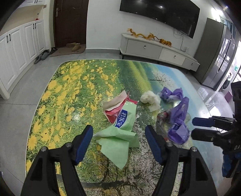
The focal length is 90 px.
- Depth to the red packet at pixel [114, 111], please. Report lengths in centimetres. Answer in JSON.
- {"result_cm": 16.2}
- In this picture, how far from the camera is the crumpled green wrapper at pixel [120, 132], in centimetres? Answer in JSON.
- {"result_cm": 12.8}
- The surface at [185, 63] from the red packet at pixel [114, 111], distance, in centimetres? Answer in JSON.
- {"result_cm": 201.5}
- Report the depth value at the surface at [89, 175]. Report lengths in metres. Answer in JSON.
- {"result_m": 0.106}
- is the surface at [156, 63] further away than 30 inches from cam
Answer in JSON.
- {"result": true}
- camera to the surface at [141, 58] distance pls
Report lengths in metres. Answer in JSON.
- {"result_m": 1.487}
